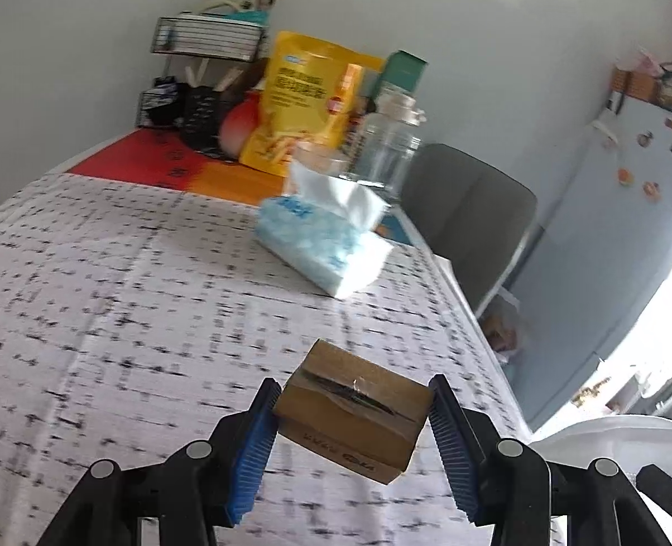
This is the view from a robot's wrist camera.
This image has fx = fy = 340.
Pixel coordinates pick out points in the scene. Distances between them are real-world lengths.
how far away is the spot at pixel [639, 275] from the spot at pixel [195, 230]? approx. 115cm
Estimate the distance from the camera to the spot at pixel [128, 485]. approx. 6cm
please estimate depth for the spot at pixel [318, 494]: approx. 19cm
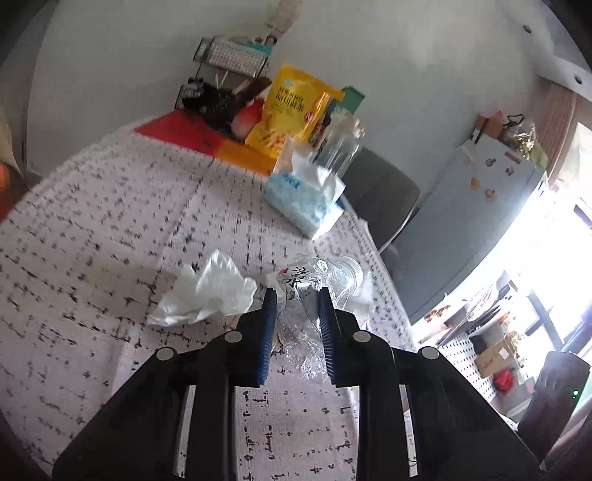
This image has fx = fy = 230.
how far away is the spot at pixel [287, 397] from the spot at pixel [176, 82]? approx. 107cm
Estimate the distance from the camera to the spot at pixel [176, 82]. approx. 69cm
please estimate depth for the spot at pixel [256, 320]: approx. 9cm
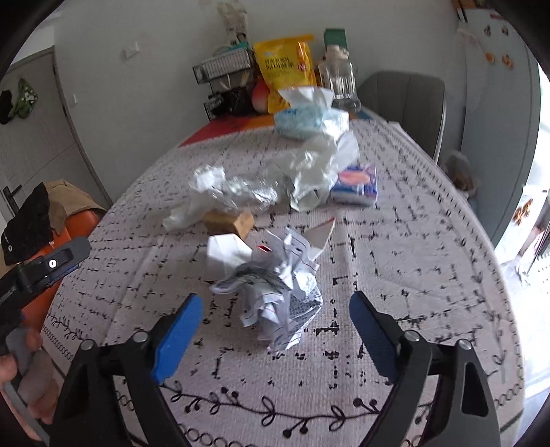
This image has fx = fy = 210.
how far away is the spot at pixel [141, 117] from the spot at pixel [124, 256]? approx. 117cm
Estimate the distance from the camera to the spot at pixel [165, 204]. approx. 32cm
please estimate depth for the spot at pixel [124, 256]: approx. 25cm
